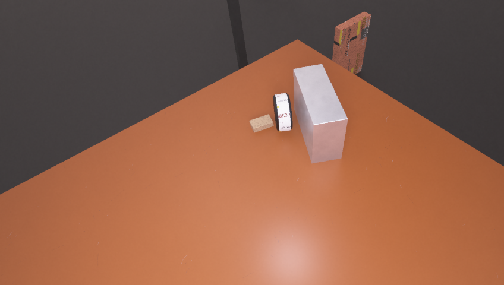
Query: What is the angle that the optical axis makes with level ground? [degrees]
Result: Roughly 50°.
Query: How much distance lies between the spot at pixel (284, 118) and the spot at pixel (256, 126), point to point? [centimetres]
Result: Roughly 8.4 cm.
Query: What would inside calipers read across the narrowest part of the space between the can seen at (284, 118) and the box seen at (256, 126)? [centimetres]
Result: Roughly 0.5 cm.
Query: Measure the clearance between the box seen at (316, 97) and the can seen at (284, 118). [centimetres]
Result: Roughly 1.6 cm.
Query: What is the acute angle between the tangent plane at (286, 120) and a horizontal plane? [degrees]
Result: Roughly 72°.
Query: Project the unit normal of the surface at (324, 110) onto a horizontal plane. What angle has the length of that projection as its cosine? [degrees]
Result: Roughly 90°.
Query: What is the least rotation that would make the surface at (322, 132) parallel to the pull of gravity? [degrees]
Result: Roughly 0°.
